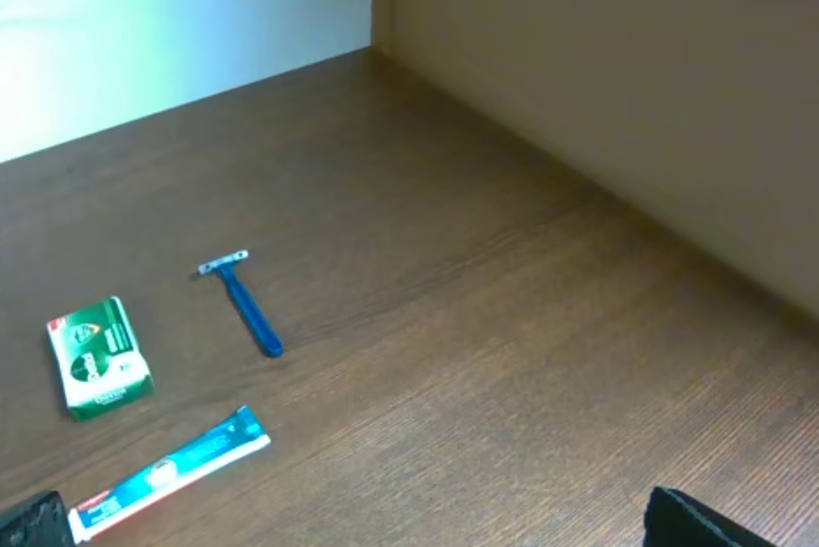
Fill the blank with left or right so the sentence is correct for the camera view: 'The gripper is not to the ___ of the toothpaste tube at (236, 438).'
Left
In the camera image, does the toothpaste tube fail to be on the gripper's left?
No
After mirroring the image left-to-right, on which side of the gripper, left or right, would the green packet at (104, 370) sit?
Right
